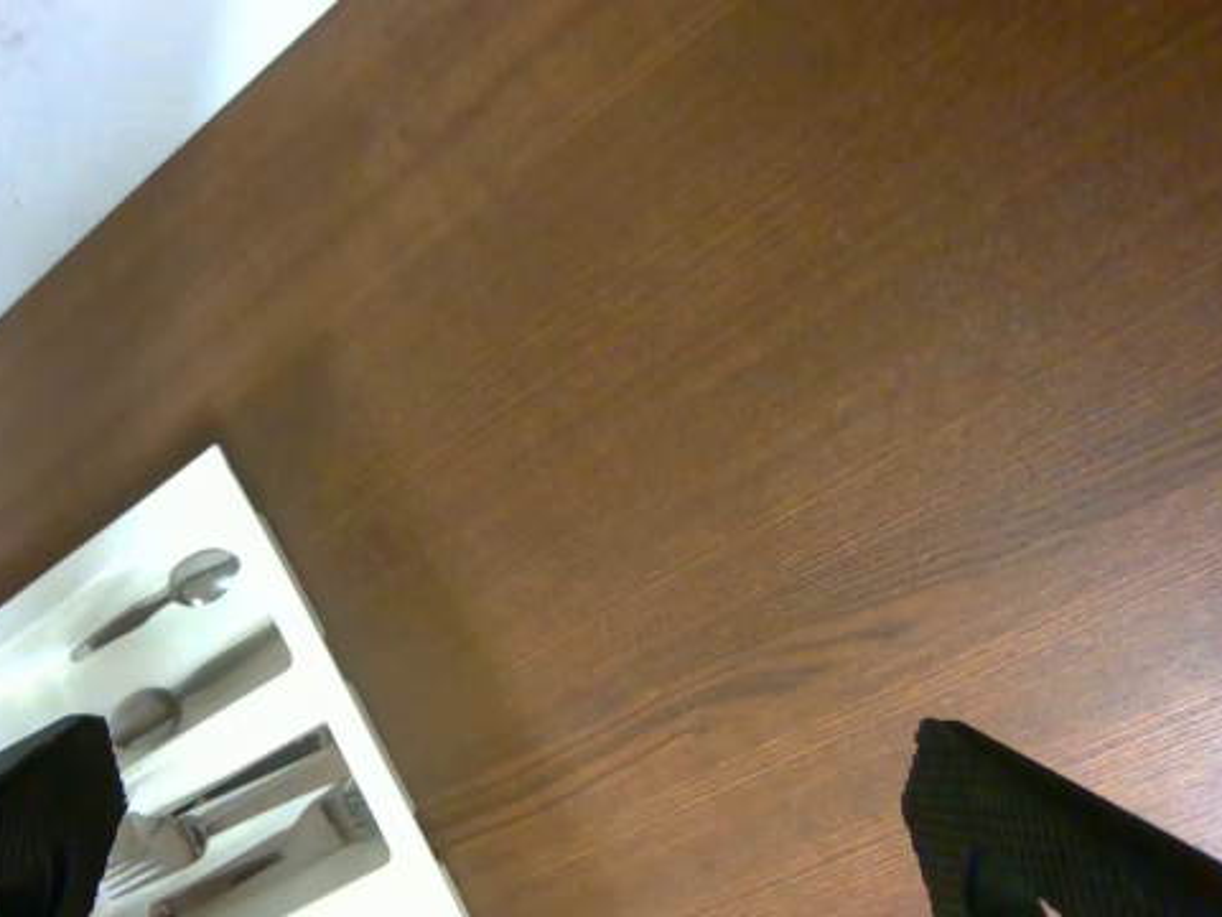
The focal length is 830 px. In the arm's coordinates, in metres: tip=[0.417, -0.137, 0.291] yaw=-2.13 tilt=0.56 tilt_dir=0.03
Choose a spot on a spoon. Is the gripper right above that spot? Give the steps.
Spoon: pixel (197, 584)
Going straight down, the gripper lands at: (720, 550)
Error right in the picture ≈ -0.286 m
Error up in the picture ≈ -0.029 m
Picture right, in the arm's axes = (cos(yaw), sin(yaw)) = (cos(-2.13), sin(-2.13)) = (-0.531, -0.848)
Picture up, in the arm's axes = (-sin(yaw), cos(yaw)) = (0.848, -0.531)
Move = error right · picture right + error up · picture up = -0.286 · (-0.531, -0.848) + (-0.029) · (0.848, -0.531) = (0.127, 0.258) m
Target = tip + move = (0.417, -0.137) + (0.127, 0.258) = (0.544, 0.121) m
Length of the move = √(0.127² + 0.258²) = 0.288 m
Lined up (within 0.02 m)? 0.288 ≥ 0.02, so no
